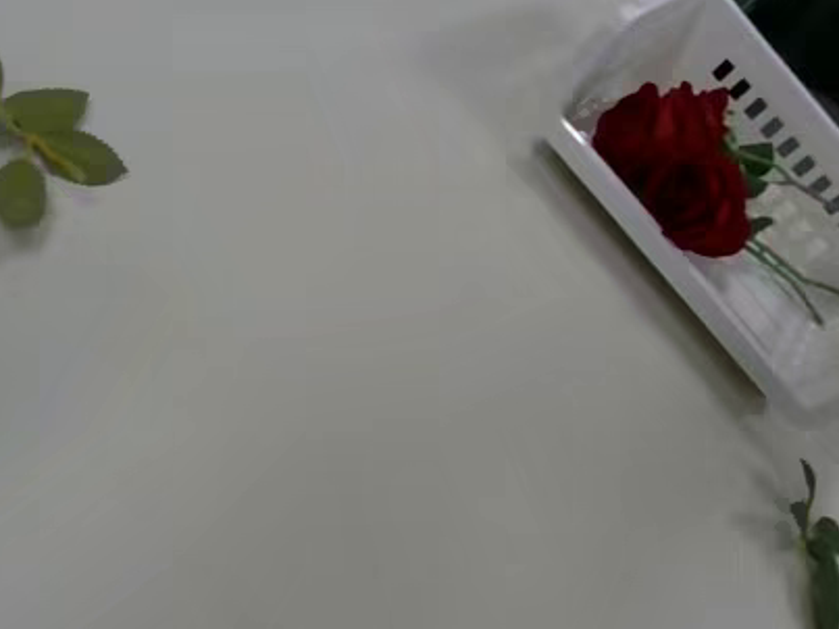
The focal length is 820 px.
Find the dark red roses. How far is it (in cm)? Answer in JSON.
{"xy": [679, 167], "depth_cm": 67.1}
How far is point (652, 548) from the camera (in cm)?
55.8
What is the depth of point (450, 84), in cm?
66.3
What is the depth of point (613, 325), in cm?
64.2
